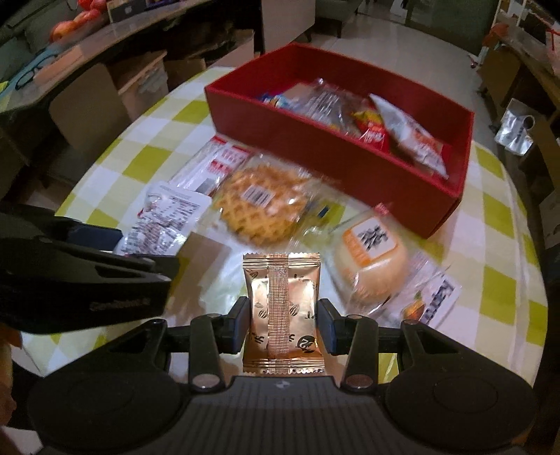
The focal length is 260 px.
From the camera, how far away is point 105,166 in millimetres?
293

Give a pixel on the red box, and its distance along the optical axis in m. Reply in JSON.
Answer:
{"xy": [350, 154], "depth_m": 0.209}

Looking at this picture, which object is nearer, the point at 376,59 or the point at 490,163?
the point at 490,163

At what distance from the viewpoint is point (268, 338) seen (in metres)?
0.135

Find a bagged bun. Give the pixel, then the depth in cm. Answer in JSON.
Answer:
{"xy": [373, 256], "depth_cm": 17.2}

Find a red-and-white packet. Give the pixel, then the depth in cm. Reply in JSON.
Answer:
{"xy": [217, 168], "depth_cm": 26.8}

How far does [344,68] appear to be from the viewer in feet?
0.987

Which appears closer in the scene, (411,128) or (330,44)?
(411,128)

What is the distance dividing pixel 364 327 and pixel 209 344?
53 millimetres

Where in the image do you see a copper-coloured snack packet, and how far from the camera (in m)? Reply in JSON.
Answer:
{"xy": [282, 308], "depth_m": 0.141}

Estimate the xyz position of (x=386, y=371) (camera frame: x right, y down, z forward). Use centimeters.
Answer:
(8.4, 10.3, 17.9)

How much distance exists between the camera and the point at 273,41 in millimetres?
690

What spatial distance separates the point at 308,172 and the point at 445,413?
8.66 inches

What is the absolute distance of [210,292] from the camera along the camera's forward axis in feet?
0.717

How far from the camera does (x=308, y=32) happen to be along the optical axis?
0.992 m

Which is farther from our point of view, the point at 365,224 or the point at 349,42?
the point at 349,42

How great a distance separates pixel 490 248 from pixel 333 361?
0.214 metres

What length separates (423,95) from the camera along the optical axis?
0.263 meters

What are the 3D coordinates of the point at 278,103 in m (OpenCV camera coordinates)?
(-0.004, -0.185, 0.305)

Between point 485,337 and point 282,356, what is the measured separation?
7.97 inches

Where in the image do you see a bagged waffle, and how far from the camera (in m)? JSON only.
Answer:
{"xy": [264, 207], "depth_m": 0.222}

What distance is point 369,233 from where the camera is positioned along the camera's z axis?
0.184m
